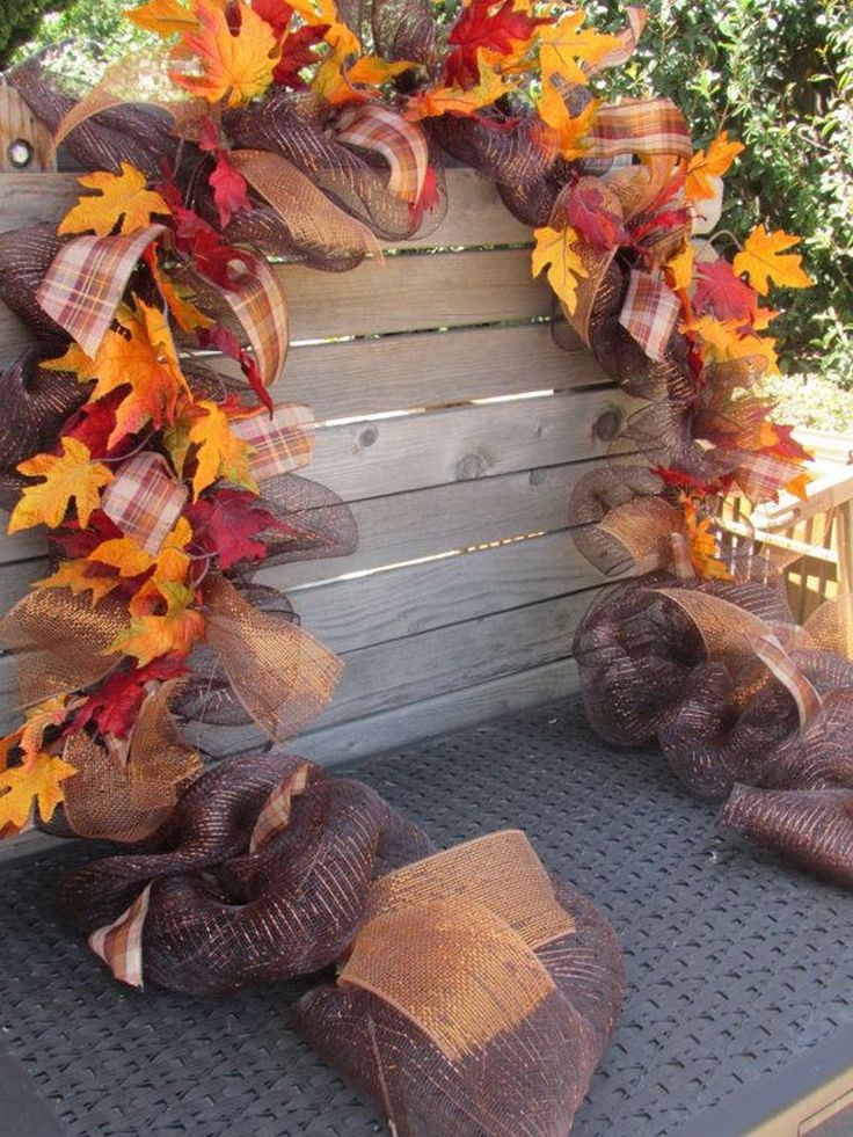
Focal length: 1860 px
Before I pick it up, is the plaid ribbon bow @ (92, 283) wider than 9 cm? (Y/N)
N
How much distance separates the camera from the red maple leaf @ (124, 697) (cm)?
about 176 cm
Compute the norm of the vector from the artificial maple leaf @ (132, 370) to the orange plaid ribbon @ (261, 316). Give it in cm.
about 14 cm
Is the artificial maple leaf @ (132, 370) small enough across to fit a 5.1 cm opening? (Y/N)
N
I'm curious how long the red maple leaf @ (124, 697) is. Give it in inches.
about 5 in
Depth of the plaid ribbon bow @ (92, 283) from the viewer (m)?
about 1.62 m
